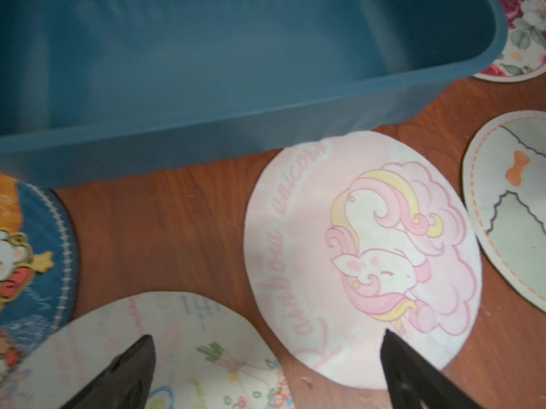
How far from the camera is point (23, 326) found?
13.9 centimetres

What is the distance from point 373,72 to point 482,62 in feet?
0.299

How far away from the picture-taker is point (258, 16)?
0.229m

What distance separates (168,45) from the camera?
0.694 ft

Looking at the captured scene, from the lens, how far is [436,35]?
19.8 centimetres

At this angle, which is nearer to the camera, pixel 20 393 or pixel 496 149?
pixel 20 393

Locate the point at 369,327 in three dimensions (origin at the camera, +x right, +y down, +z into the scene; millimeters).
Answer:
(66, 79, 156)

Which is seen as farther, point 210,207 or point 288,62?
point 288,62

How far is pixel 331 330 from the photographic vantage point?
0.502 feet

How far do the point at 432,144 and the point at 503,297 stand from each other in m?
0.122

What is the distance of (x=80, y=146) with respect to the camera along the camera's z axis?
0.368ft

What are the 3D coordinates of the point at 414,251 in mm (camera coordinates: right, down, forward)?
(106, 33, 174)

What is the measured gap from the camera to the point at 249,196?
178mm

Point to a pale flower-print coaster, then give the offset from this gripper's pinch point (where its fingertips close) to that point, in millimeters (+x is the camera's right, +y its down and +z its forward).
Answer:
(196, 319), offset (-49, 18, 54)

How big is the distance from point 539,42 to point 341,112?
0.286 metres

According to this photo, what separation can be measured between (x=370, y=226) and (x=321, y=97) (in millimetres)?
99

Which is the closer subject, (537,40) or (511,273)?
(511,273)

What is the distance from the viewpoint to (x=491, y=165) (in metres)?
0.200
